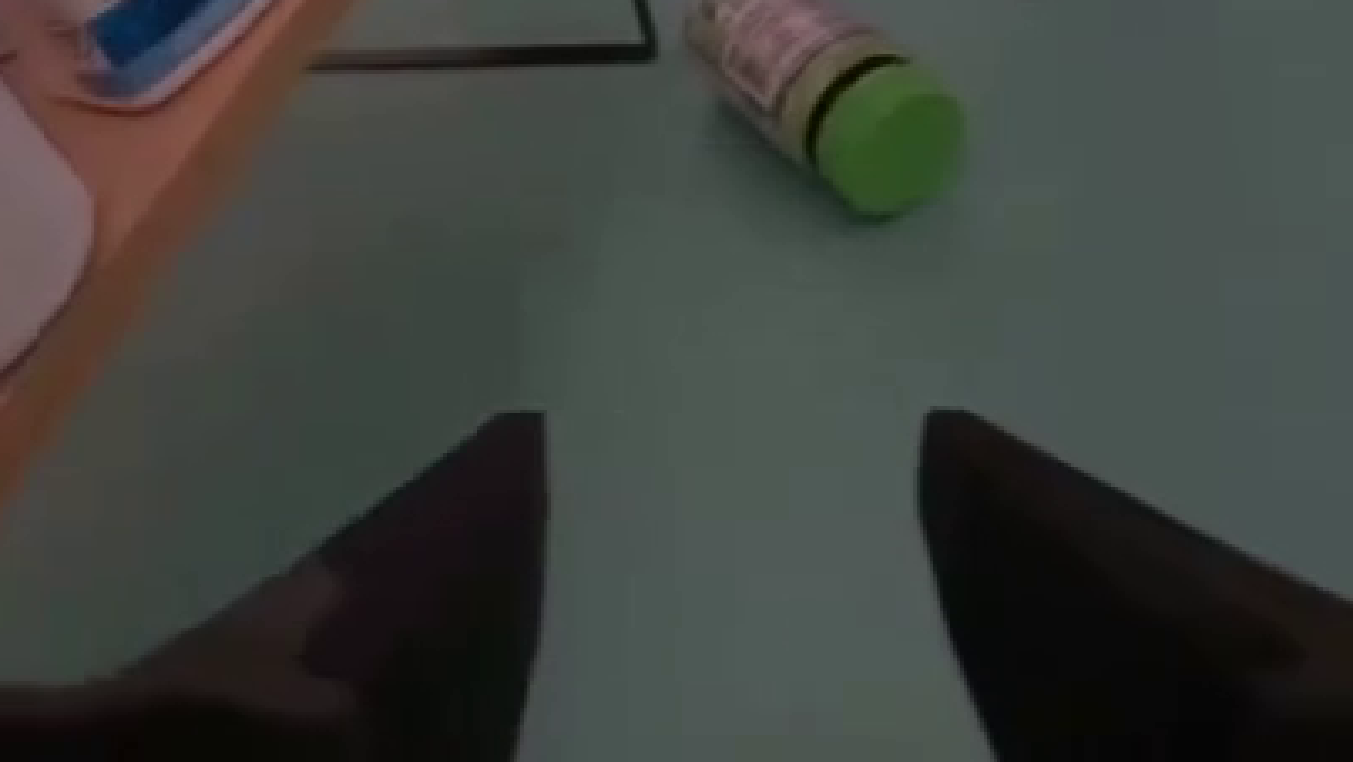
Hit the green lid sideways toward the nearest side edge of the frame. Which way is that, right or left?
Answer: Right
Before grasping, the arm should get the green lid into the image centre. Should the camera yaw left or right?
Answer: Right
